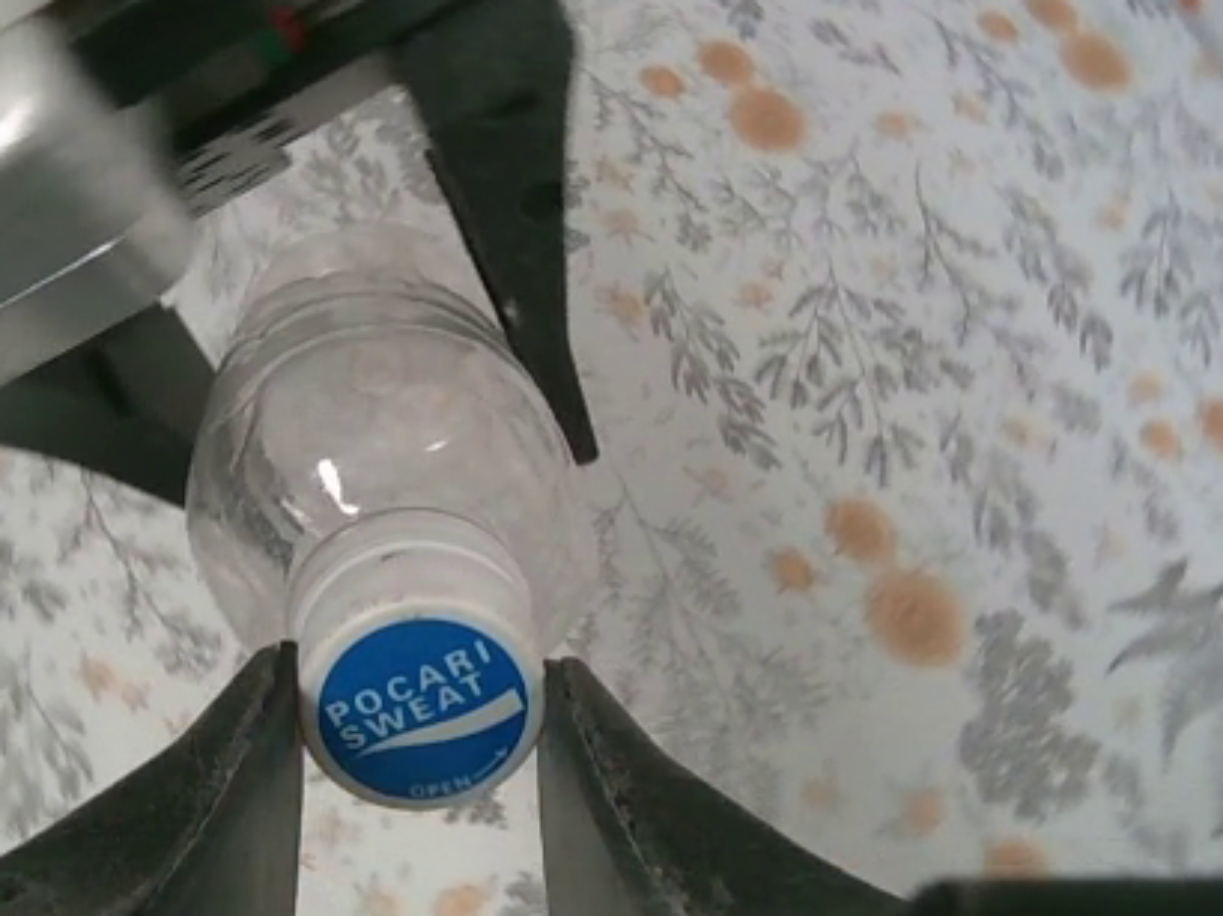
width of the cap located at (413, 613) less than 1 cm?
no
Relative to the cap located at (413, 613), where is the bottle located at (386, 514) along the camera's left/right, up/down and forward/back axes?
0.4 cm left; 1.2 cm up; 2.3 cm forward
